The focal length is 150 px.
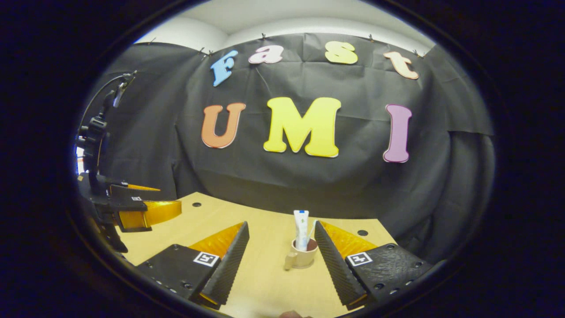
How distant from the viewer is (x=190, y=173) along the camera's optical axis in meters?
0.728

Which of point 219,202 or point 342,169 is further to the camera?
point 219,202

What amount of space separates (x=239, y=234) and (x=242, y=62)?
1.007 m

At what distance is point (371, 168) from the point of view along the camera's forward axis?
53.0cm

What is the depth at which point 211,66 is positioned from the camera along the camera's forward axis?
2.258 ft

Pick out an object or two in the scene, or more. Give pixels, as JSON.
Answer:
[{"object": "light wooden desktop", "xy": [264, 282]}]

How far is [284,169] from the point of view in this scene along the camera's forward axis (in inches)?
24.37

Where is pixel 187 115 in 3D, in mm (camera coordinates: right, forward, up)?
(-589, 677, 333)

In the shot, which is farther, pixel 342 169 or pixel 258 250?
pixel 342 169

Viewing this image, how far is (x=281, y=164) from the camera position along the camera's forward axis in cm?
62.2

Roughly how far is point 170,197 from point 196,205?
1.062 ft

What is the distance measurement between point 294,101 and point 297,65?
0.910ft

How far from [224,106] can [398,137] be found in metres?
0.891

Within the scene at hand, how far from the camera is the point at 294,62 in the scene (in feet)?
1.955

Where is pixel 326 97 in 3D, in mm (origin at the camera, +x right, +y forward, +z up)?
(197, 564, 339)

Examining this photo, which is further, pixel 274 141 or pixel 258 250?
pixel 274 141

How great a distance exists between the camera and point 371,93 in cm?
50.9

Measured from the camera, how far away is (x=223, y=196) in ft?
2.370
